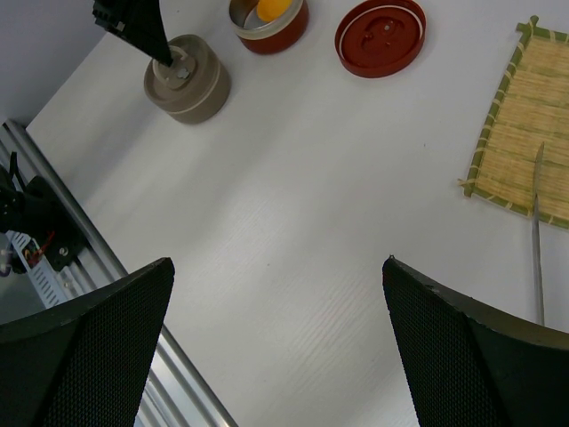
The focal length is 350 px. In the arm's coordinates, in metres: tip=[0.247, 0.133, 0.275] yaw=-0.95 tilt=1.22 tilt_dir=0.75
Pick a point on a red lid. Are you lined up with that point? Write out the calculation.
Red lid: at (380, 36)
Where the gripper would land if it went straight down: (355, 306)
Error right in the image ~ 0.058 m
Error up in the image ~ 0.352 m
Image right, in the arm's axes = (cos(yaw), sin(yaw)) = (cos(-0.95), sin(-0.95)) = (0.582, -0.813)
Image up, in the arm's axes = (-sin(yaw), cos(yaw)) = (0.813, 0.582)
Move = error right * image right + error up * image up = 0.058 * (0.582, -0.813) + 0.352 * (0.813, 0.582) = (0.320, 0.158) m
Goal = tip + move = (0.247, 0.133) + (0.320, 0.158) = (0.567, 0.291) m
Distance to move = sqrt(0.320**2 + 0.158**2) = 0.357 m
Lined up (within 0.02 m)? 0.357 >= 0.02, so no
